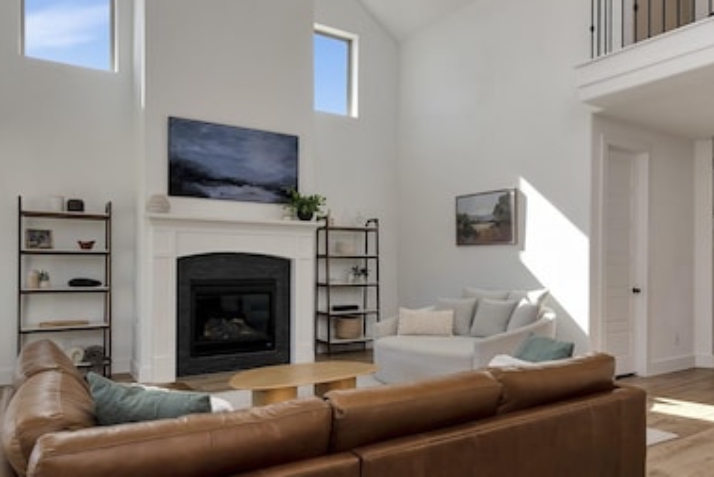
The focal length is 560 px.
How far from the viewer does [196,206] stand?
572 centimetres

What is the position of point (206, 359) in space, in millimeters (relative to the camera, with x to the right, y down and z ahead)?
(-1546, 1244, 5649)

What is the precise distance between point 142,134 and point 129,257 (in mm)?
1321

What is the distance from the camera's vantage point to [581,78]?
16.5 feet

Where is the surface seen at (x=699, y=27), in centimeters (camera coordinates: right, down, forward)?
(249, -153, 411)

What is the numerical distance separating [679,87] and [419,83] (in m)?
3.71

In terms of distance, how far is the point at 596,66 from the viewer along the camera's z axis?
4.89 meters

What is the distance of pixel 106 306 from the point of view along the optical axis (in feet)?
18.4

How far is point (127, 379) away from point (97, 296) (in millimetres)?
926

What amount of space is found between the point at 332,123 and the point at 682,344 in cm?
495

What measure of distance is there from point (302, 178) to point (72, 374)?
4308 mm

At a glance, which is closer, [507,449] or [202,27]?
[507,449]

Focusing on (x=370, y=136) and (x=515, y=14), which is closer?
(x=515, y=14)

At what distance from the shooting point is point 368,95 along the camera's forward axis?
782cm

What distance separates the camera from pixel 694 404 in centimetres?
451

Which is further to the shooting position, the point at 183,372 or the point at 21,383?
the point at 183,372

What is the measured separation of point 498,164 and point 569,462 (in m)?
4.45

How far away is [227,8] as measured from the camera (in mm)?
5992

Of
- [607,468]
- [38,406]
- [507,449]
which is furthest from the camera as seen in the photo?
[607,468]

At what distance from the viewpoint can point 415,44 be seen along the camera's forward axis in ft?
25.6

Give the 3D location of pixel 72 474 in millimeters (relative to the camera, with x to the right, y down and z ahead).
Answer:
(-707, 587, 1355)

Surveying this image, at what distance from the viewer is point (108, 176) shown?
5.83 metres

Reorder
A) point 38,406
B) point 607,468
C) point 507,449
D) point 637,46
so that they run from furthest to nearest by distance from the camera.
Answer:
point 637,46, point 607,468, point 507,449, point 38,406
